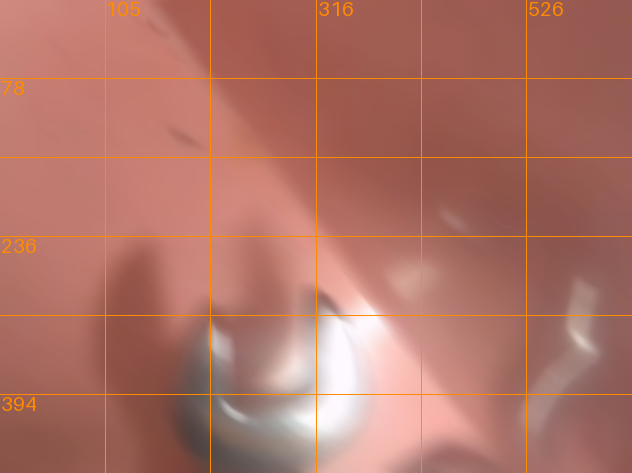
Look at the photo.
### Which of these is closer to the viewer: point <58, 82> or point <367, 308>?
point <58, 82>

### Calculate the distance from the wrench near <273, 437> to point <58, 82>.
approx. 5.8 cm

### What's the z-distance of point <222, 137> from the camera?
approx. 9.7 cm

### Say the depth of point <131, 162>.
approx. 9.4 cm

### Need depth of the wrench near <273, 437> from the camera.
approx. 10.1 cm

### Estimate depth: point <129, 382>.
approx. 10.1 cm

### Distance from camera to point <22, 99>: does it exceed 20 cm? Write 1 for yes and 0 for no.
0

